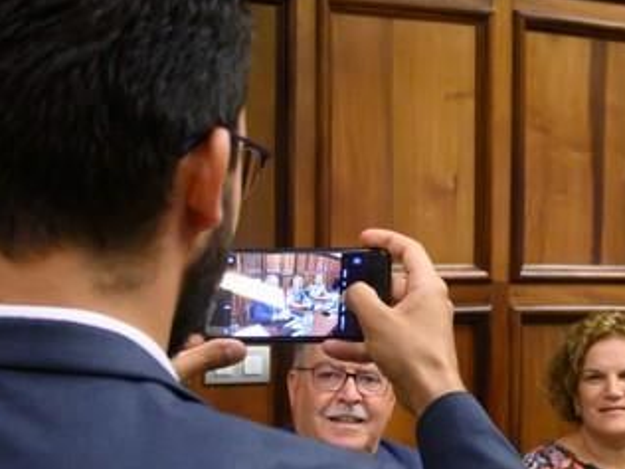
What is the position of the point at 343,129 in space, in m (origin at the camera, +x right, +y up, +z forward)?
(0.09, 0.30, 4.24)

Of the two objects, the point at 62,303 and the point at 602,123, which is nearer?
the point at 62,303

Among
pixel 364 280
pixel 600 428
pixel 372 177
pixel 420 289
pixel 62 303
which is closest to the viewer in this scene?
pixel 62 303

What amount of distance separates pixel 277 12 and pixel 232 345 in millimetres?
2683

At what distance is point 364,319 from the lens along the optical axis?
1.20 m

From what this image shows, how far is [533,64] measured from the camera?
4537 millimetres

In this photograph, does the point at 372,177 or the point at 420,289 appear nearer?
the point at 420,289

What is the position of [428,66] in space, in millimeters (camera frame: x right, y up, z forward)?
(338, 490, 4364)

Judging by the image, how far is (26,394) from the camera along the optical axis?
0.90m

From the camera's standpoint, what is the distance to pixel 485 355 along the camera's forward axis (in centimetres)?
440

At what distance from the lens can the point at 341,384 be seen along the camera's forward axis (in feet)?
10.5

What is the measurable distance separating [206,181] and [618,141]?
386 centimetres

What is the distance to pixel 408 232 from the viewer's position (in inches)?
170

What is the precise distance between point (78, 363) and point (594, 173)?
3.87m

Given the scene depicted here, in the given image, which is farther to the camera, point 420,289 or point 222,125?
point 420,289

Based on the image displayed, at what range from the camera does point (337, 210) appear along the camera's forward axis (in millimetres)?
4219

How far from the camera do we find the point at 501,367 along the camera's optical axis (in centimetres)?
440

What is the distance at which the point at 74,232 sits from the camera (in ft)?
3.12

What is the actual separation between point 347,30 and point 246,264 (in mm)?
2525

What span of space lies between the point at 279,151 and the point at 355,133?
0.24 meters

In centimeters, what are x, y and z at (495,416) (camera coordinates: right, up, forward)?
(55, -54, 441)

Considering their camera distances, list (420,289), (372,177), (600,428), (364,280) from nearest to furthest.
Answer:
(420,289)
(364,280)
(600,428)
(372,177)

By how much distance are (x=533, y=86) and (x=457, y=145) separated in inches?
13.1
